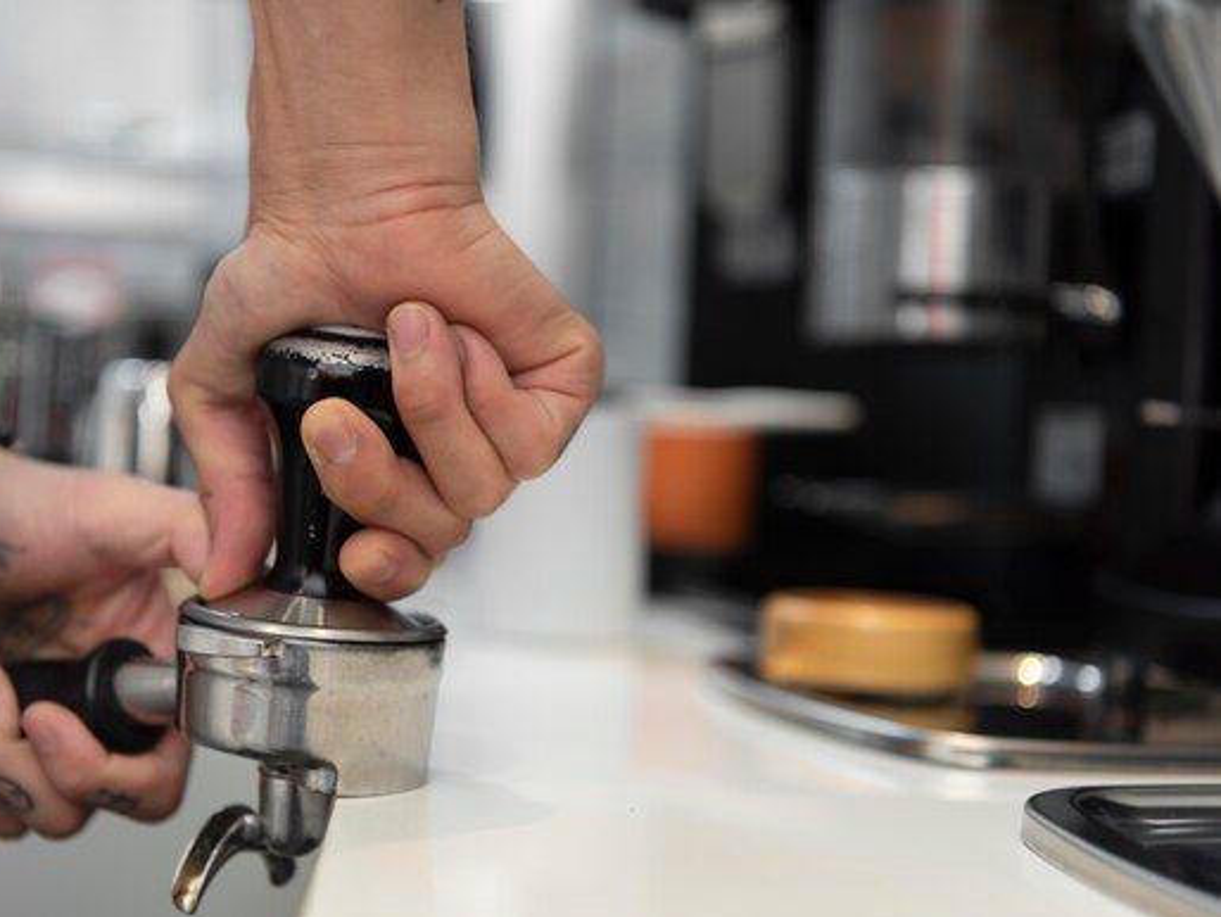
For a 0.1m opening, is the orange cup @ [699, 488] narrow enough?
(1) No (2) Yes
2
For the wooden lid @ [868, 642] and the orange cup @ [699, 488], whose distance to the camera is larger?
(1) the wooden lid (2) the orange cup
2
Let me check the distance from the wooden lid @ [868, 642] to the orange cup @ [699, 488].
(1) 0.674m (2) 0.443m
2
